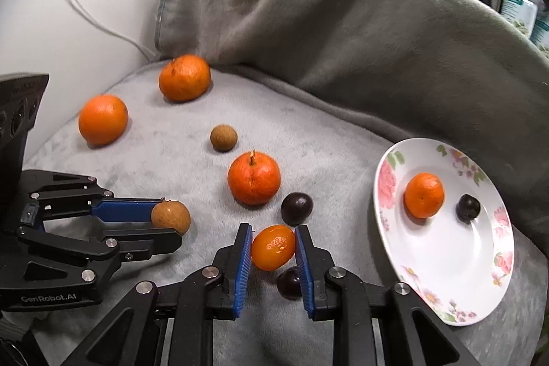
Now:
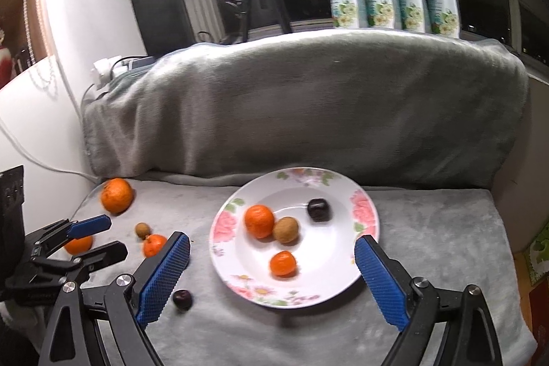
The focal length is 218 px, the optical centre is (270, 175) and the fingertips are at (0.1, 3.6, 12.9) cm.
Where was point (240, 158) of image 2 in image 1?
[397, 103]
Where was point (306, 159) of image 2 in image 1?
[462, 144]
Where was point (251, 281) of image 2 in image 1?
[418, 280]
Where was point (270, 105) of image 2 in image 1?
[480, 72]
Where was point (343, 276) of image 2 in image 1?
[489, 296]
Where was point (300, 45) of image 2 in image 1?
[527, 44]
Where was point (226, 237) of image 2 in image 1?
[388, 201]
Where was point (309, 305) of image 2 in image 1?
[471, 323]
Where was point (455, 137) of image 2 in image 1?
out of view
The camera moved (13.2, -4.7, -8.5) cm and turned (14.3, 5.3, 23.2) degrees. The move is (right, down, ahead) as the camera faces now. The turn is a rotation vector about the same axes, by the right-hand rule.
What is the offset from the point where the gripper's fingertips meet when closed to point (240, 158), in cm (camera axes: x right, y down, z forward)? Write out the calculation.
In image 1: (397, 103)
Lens distortion: too large to triangulate
Depth by eye ≈ 30.9 cm
Right of the camera = (x - centre x) · depth / focal length = (240 - 270) · 30.9 / 218 = -4.3 cm
Down from the camera = (y - centre y) · depth / focal length = (158 - 175) · 30.9 / 218 = -2.4 cm
Offset = (right, down, depth) - fingertips = (-4.3, -2.4, 30.9) - (0.1, 3.6, 12.9) = (-4.4, -6.0, 18.0) cm
Between the fingers? no
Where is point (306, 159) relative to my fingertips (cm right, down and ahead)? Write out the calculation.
In image 1: (462, 144)
Lens distortion: too large to triangulate
Depth by eye ≈ 28.4 cm
Right of the camera = (x - centre x) · depth / focal length = (306 - 270) · 28.4 / 218 = 4.7 cm
Down from the camera = (y - centre y) · depth / focal length = (159 - 175) · 28.4 / 218 = -2.1 cm
Offset = (right, down, depth) - fingertips = (4.7, -2.1, 28.4) - (0.1, 3.6, 12.9) = (4.6, -5.7, 15.5) cm
Between the fingers? no
